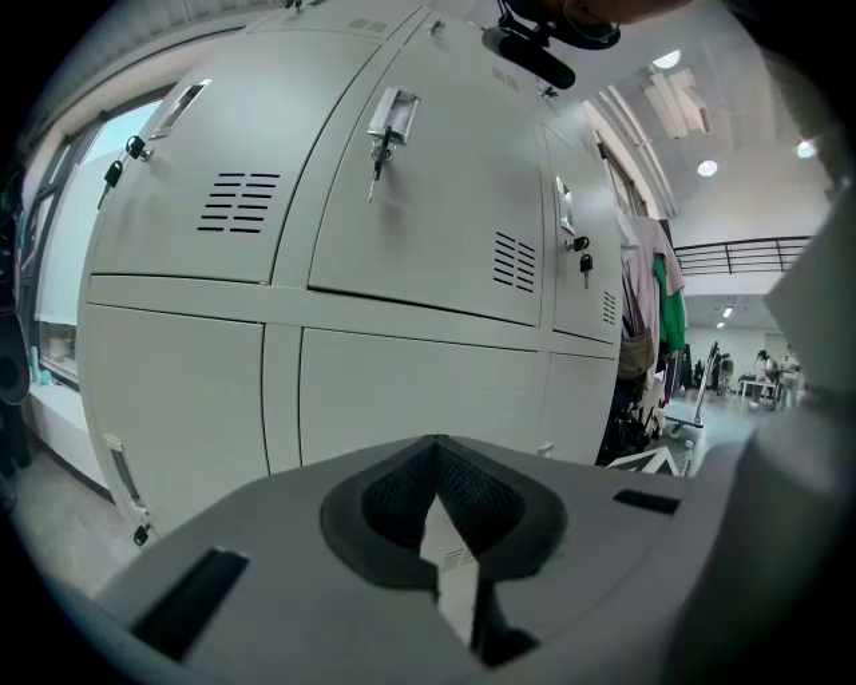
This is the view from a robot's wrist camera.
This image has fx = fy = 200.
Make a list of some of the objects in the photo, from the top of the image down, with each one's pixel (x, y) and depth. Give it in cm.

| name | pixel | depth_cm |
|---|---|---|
| gray metal locker | [585, 205] | 29.6 |
| gray metal locker | [455, 222] | 18.7 |
| gray metal locker | [357, 391] | 16.2 |
| gray metal locker | [578, 395] | 29.6 |

